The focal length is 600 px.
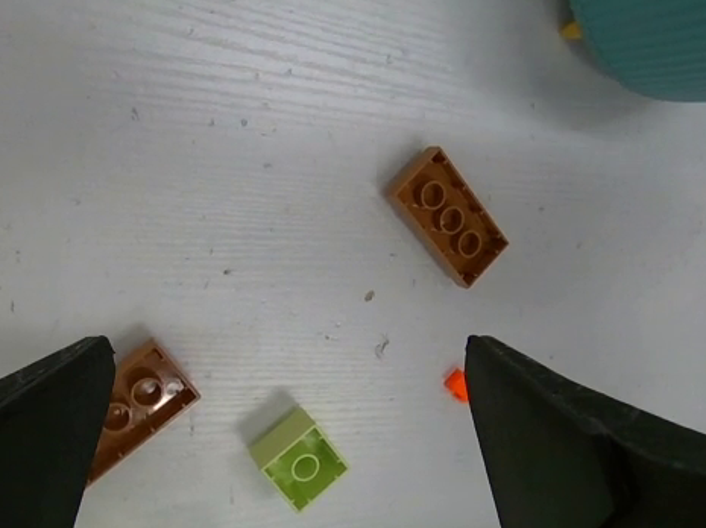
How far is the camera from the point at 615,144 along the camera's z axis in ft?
1.104

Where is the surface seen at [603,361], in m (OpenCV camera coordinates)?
(0.148, 0.059, 0.362)

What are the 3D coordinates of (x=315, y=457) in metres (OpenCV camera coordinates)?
(-0.017, 0.087, 0.263)

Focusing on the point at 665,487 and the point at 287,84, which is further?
the point at 287,84

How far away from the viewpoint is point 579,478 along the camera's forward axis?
0.090 metres

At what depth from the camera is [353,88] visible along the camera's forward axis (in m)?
0.265

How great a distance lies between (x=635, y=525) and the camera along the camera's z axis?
0.075 meters

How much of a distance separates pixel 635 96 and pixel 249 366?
0.830ft

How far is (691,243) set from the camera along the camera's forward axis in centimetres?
37.7

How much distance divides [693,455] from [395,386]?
23.0 cm

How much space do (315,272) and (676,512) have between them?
0.698 ft

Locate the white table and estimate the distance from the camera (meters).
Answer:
(46, 94), 0.212 meters

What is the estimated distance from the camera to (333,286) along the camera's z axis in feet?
0.907

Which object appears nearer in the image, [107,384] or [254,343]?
[107,384]

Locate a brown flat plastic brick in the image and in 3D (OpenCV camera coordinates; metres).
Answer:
(141, 390), at (-0.088, 0.053, 0.239)

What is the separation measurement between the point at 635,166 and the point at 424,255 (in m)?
0.142

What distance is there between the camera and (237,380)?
26.3 centimetres

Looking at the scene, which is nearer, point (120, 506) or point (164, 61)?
point (164, 61)

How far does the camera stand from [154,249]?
0.238 m
